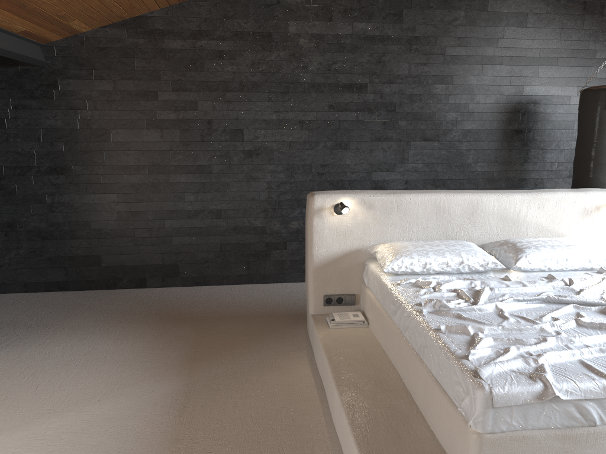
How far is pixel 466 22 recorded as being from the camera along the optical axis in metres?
5.13

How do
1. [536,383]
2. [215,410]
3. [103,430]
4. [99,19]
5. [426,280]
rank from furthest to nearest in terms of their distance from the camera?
[99,19] → [426,280] → [215,410] → [103,430] → [536,383]

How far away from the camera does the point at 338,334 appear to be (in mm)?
3568

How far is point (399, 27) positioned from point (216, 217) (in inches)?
101

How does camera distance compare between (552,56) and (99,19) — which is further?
(552,56)

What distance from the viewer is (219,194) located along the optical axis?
16.8 ft

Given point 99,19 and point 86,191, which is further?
point 86,191

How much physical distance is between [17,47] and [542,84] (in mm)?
4855

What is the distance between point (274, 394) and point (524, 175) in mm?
3767

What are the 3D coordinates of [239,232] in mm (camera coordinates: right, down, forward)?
(-628, 61, 5228)

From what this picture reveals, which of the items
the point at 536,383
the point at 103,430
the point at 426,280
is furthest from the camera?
the point at 426,280

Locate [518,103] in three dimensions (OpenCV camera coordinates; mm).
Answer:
(2200, -1251, 5367)

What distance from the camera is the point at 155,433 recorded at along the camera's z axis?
2794mm

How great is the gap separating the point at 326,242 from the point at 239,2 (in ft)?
8.17

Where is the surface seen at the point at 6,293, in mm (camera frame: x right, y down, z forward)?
(-2839, 649, 5030)

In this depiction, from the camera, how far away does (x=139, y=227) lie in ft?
16.7

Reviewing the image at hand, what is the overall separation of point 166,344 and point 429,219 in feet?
7.11

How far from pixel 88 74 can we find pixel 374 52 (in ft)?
8.76

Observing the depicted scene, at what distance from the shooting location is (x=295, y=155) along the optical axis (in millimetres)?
5156

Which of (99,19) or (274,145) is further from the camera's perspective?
(274,145)

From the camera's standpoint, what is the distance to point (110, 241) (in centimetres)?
507

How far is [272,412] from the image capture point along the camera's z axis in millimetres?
2993

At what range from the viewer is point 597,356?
229cm
